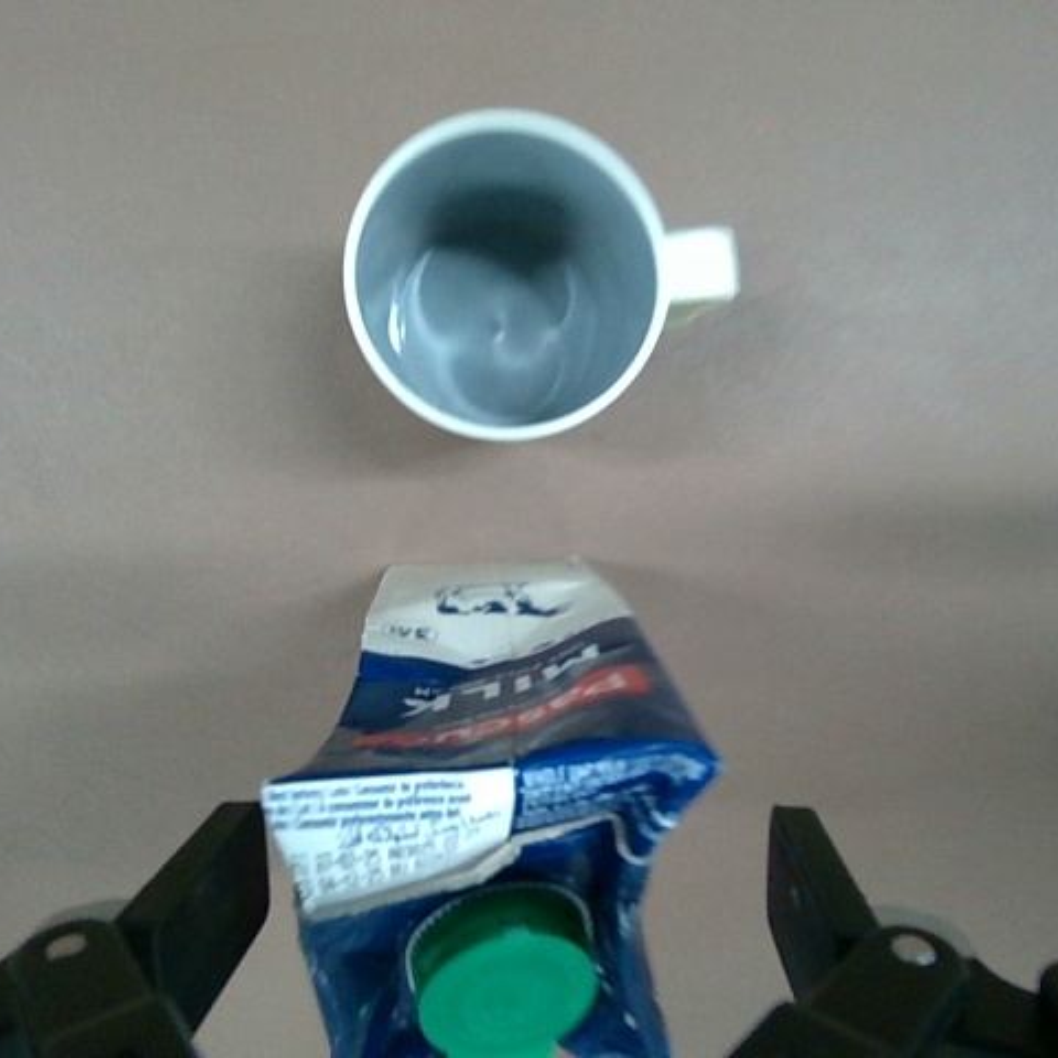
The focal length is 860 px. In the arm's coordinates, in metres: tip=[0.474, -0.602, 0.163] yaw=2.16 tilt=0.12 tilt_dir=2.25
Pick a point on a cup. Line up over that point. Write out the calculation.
Cup: pixel (516, 276)
Spot straight below the gripper: (517, 861)
Error right in the picture ~ 0.012 m
Error up in the picture ~ 0.144 m
Picture right, in the arm's axes = (cos(yaw), sin(yaw)) = (cos(2.16), sin(2.16)) = (-0.556, 0.831)
Picture up, in the arm's axes = (-sin(yaw), cos(yaw)) = (-0.831, -0.556)
Move = error right * picture right + error up * picture up = 0.012 * (-0.556, 0.831) + 0.144 * (-0.831, -0.556) = (-0.126, -0.070) m
Target = tip + move = (0.474, -0.602) + (-0.126, -0.070) = (0.348, -0.672) m
Distance to move = sqrt((-0.126)**2 + (-0.070)**2) = 0.144 m
Already lined up (within 0.02 m)? 0.144 >= 0.02, so no
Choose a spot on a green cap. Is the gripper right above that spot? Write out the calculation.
Green cap: pixel (503, 975)
Spot straight below the gripper: (517, 861)
Error right in the picture ~ -0.004 m
Error up in the picture ~ -0.003 m
Picture right, in the arm's axes = (cos(yaw), sin(yaw)) = (cos(2.16), sin(2.16)) = (-0.556, 0.831)
Picture up, in the arm's axes = (-sin(yaw), cos(yaw)) = (-0.831, -0.556)
Move = error right * picture right + error up * picture up = -0.004 * (-0.556, 0.831) + (-0.003) * (-0.831, -0.556) = (0.005, -0.002) m
Target = tip + move = (0.474, -0.602) + (0.005, -0.002) = (0.479, -0.604) m
Distance to move = sqrt(0.005**2 + (-0.002)**2) = 0.005 m
Lined up (within 0.02 m)? 0.005 < 0.02, so yes
